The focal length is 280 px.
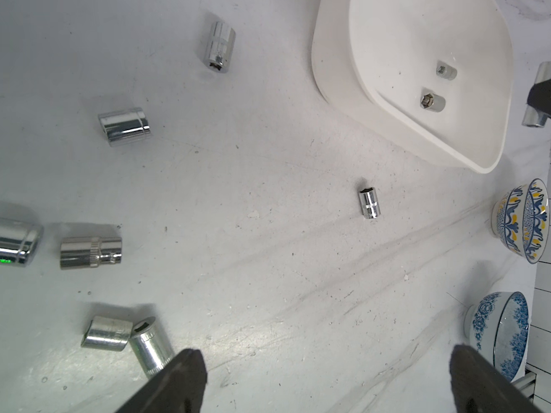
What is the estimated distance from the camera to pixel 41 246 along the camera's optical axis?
0.544 ft

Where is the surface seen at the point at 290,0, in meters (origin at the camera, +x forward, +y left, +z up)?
(0.219, -0.013, 0.153)

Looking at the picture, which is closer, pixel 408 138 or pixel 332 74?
pixel 332 74

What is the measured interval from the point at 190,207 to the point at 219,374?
0.389 ft

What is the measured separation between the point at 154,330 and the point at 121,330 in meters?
0.02

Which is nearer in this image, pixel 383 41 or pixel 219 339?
pixel 219 339

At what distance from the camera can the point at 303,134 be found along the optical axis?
0.24 meters

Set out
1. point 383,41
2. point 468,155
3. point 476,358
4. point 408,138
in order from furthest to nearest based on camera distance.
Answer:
point 468,155
point 383,41
point 408,138
point 476,358

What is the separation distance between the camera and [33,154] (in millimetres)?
160

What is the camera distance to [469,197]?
39.1 centimetres

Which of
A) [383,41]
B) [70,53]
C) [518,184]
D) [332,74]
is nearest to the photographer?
[70,53]

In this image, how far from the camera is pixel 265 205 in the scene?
0.23 m

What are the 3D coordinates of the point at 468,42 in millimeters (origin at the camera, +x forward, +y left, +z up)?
(298, -227, 181)

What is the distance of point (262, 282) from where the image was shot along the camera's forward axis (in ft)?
0.76

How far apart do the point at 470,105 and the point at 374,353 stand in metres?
0.30

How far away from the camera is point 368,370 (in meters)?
0.31

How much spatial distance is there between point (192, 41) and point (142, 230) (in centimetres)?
11.7

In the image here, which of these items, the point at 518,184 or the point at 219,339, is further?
the point at 518,184

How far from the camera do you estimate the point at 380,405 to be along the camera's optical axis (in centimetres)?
32.1

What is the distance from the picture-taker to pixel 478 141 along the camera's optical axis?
304 millimetres

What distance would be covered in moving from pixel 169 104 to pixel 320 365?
24.3 centimetres

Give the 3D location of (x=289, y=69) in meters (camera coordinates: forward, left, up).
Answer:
(0.224, -0.012, 0.103)

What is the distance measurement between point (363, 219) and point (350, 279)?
59 mm
